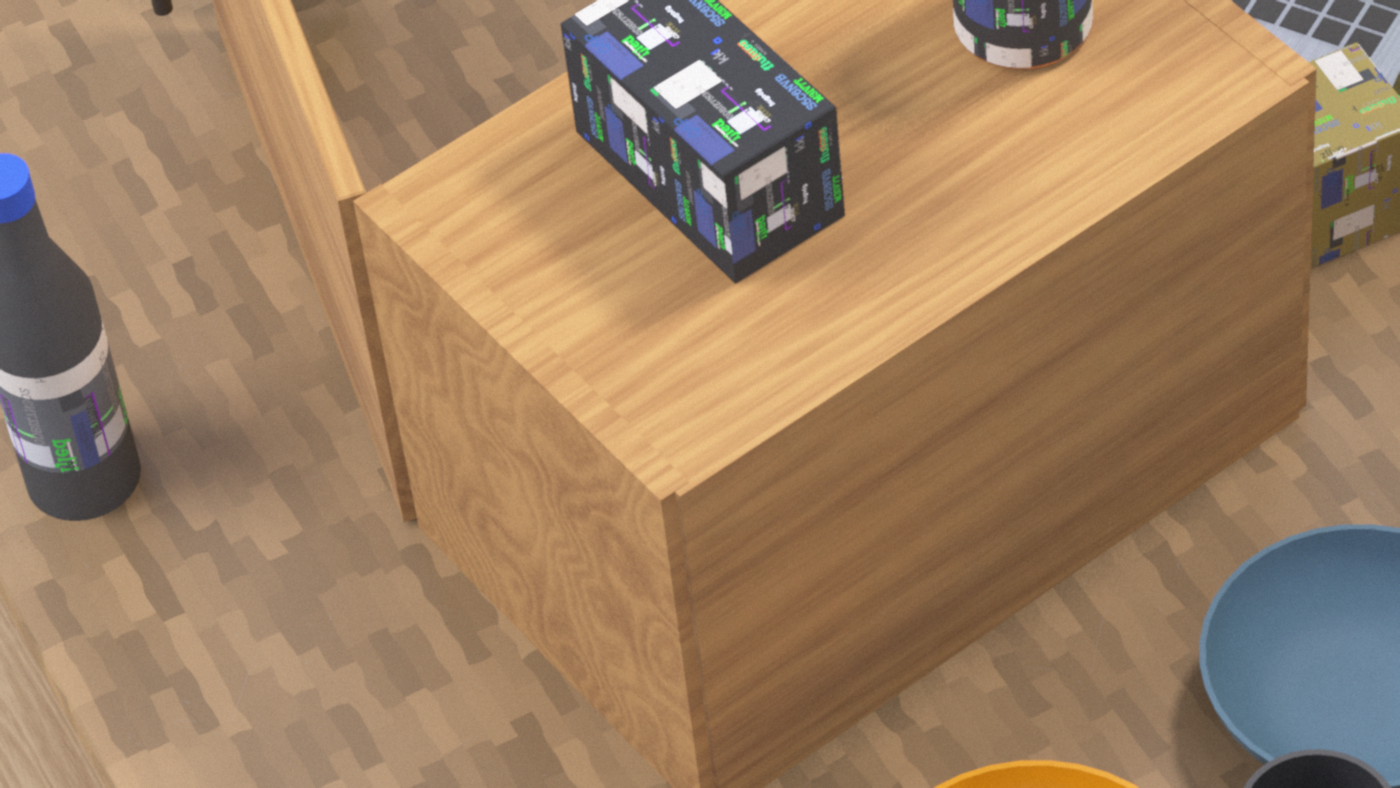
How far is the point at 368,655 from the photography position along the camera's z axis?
93.61 inches

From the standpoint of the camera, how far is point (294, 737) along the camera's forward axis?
2.349 meters

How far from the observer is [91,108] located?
2633mm

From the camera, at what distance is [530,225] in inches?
87.27

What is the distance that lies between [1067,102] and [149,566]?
538mm

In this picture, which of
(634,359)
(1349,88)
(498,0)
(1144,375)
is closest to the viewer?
(634,359)

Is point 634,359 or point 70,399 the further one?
point 70,399

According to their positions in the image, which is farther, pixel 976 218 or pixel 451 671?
pixel 451 671

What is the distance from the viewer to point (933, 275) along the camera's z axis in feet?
7.145

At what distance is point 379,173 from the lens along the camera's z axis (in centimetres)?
258.5

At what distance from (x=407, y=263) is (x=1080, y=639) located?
15.50 inches

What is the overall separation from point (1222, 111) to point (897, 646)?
0.305 metres

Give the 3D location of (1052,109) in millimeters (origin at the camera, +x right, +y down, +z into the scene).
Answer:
(165, -133, 2237)

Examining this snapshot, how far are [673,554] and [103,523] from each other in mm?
424

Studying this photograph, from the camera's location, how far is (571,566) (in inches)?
88.90

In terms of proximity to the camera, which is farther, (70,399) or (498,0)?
(498,0)

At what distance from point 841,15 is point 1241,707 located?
38.5cm

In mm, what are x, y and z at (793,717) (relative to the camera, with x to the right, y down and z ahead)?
(45, 155, 2286)

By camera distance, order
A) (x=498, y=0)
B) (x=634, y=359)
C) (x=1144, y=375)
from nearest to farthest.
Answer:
(x=634, y=359), (x=1144, y=375), (x=498, y=0)

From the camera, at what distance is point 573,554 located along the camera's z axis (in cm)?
224.6

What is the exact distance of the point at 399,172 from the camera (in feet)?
8.478

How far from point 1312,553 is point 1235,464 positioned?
0.315ft

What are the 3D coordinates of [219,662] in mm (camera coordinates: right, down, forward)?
(-240, 134, 2382)
